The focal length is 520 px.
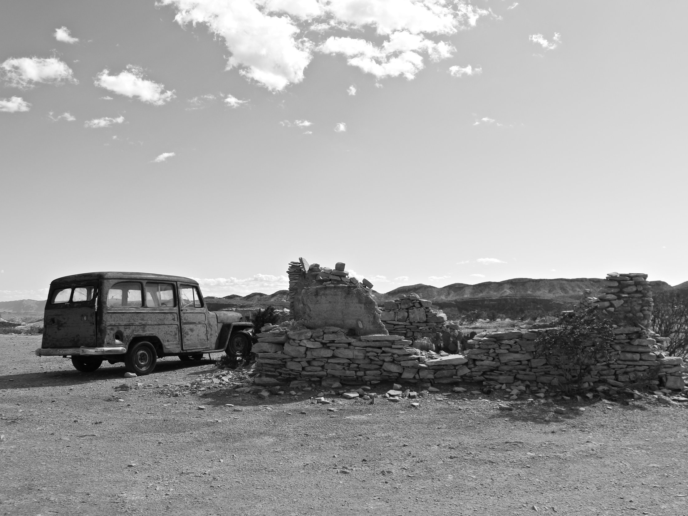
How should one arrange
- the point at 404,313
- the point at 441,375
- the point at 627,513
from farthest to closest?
the point at 404,313, the point at 441,375, the point at 627,513

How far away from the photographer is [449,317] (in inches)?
1339

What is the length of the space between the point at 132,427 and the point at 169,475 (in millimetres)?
2010

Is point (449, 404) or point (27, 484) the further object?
point (449, 404)

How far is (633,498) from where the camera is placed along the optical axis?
13.5 ft

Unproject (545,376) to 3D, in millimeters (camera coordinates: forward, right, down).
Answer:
(8516, 3382, 1994)

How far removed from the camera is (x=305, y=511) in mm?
3998

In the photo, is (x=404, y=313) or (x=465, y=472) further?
(x=404, y=313)

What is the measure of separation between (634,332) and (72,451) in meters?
8.09

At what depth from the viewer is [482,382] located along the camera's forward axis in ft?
28.5

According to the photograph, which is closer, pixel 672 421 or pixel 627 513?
pixel 627 513

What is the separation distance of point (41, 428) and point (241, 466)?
3061 millimetres

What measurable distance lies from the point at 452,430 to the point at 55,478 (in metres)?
4.21

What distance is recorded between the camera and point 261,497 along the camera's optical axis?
14.0 ft

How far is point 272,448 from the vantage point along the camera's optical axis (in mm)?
5653

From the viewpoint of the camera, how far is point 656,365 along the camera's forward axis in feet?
26.4

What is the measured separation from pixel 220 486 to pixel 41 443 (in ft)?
8.61

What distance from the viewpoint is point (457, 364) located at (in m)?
8.74

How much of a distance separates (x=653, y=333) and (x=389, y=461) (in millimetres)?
5836

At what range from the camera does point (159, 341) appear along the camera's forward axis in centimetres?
1088

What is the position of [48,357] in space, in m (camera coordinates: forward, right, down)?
(14.69, -8.25, 2.80)

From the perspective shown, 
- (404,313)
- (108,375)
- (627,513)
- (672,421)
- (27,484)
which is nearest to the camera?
(627,513)

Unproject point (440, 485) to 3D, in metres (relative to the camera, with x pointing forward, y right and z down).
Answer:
(4.48, 0.85, 1.99)
